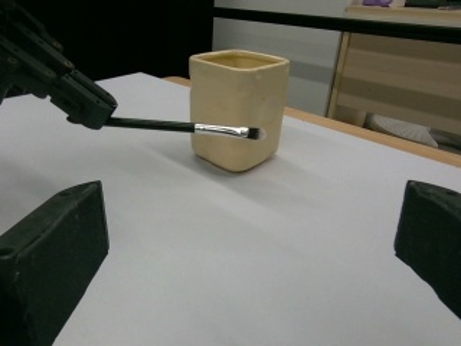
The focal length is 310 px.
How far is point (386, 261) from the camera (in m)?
0.230
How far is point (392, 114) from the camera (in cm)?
134.4
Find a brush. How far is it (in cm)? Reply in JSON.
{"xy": [162, 126], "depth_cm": 23.8}
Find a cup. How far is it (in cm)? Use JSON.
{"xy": [238, 77], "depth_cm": 27.4}
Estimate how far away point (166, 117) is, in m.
0.468
